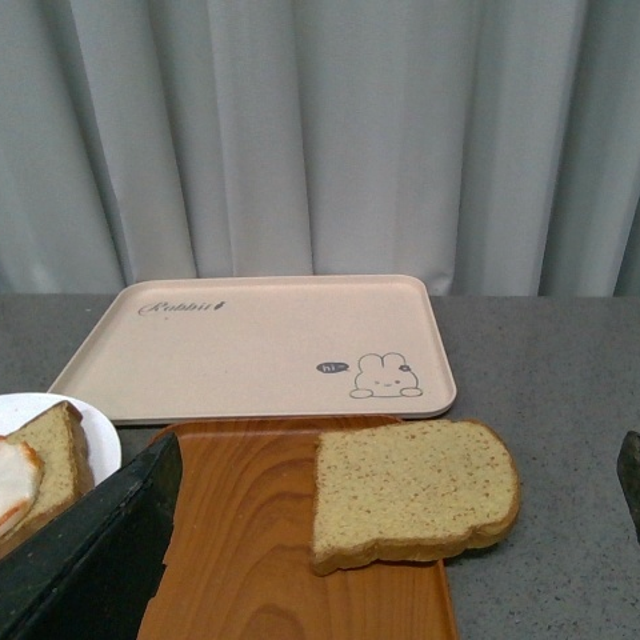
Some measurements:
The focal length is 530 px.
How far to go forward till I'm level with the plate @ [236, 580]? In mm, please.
About 135 millimetres, forward only.
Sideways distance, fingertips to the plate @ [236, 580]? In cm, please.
I'd say 7.9 centimetres to the left.
